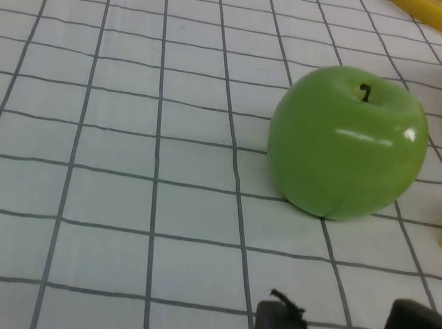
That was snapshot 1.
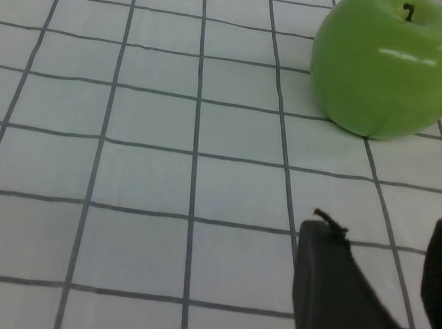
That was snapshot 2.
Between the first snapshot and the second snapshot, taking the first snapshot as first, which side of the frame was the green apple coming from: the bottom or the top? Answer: The bottom
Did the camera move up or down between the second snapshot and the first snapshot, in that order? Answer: Up
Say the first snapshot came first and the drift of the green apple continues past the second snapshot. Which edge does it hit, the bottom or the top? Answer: The top
